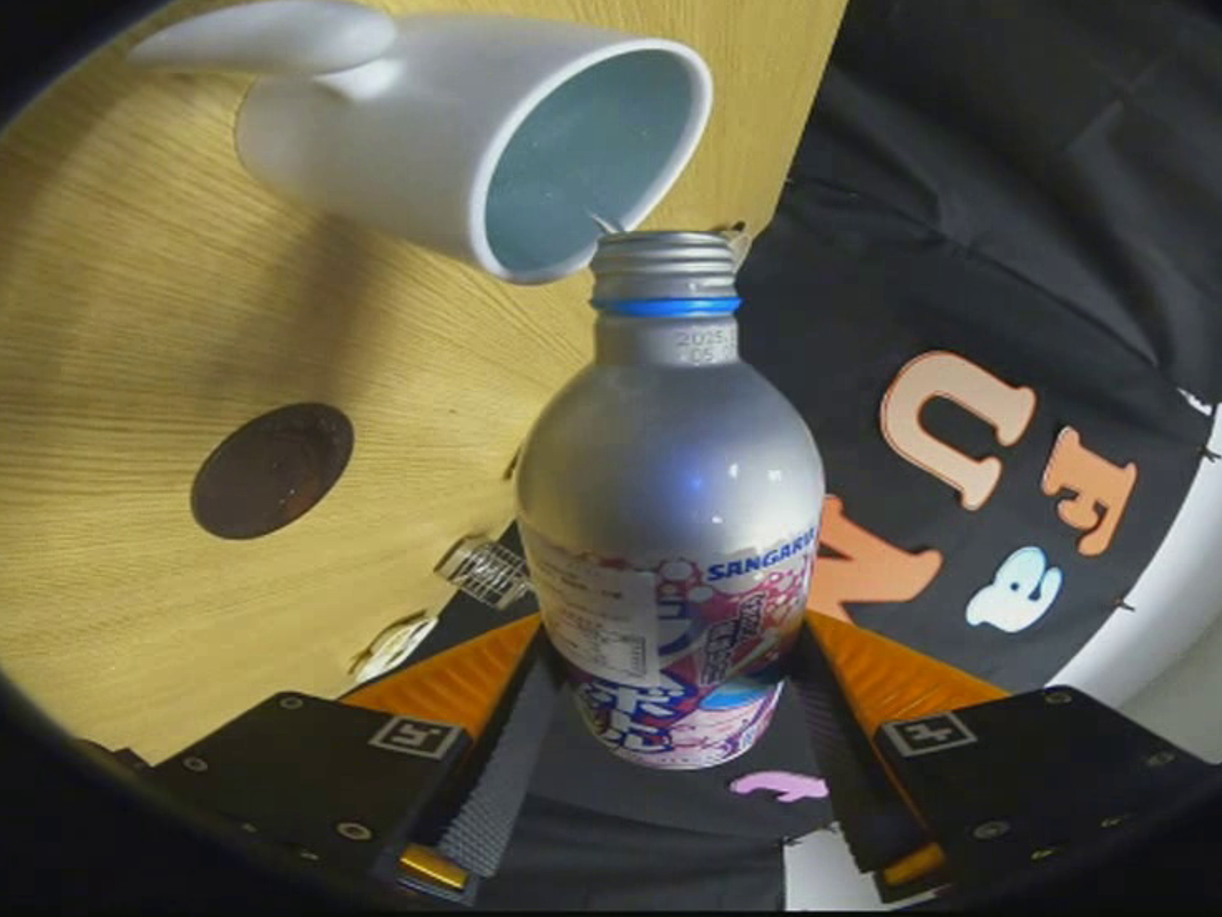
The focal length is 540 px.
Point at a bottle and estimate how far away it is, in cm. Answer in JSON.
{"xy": [671, 464], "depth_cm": 9.3}
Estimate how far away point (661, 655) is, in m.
0.105
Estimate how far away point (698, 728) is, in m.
0.118
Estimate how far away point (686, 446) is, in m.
0.094
